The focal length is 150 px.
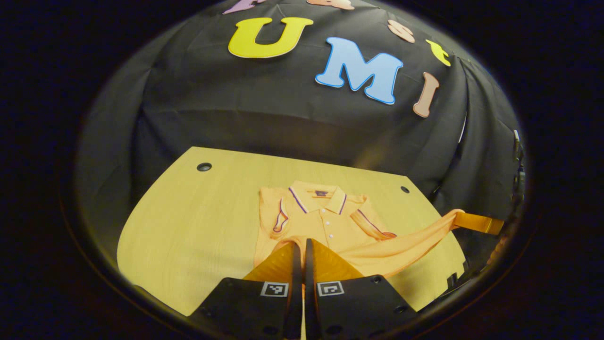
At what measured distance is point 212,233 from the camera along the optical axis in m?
0.270

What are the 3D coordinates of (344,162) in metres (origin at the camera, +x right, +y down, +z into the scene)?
(0.204, -0.064, 0.719)

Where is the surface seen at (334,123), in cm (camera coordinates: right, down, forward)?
(13.5, -24.4, 61.3)

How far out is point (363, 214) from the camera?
0.379 metres

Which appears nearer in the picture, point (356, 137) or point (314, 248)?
point (314, 248)

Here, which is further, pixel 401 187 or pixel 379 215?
pixel 401 187

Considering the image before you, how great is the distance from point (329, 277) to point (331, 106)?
2.117 ft

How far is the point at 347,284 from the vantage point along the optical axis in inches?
2.41

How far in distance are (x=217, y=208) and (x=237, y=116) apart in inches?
17.54

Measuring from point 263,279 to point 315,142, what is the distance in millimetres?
636

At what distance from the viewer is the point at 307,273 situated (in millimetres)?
83

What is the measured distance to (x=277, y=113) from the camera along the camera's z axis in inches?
22.63

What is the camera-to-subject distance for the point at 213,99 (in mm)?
495

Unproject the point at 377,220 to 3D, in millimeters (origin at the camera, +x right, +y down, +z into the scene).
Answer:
(224, 161, 395)

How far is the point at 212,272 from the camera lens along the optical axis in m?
0.189

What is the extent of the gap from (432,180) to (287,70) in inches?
41.69

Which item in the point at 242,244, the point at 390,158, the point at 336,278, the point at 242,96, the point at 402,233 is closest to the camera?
the point at 336,278

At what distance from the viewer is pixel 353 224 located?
0.377 metres

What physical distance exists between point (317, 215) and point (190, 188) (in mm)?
388

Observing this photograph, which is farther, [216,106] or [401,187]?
[401,187]

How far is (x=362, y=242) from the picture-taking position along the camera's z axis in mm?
325

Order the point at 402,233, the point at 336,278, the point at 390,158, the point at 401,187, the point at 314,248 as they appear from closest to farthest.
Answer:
the point at 336,278, the point at 314,248, the point at 402,233, the point at 401,187, the point at 390,158

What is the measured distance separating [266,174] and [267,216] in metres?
0.201
